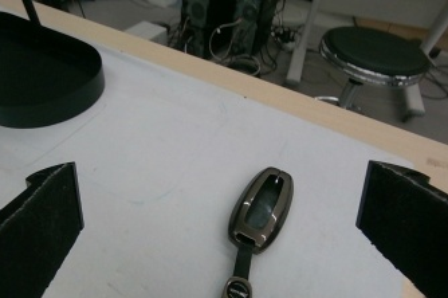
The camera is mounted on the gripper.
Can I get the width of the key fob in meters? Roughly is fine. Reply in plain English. The key fob is roughly 0.04 m across.
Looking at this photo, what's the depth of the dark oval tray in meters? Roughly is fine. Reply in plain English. The distance from the camera to the dark oval tray is 0.38 m.
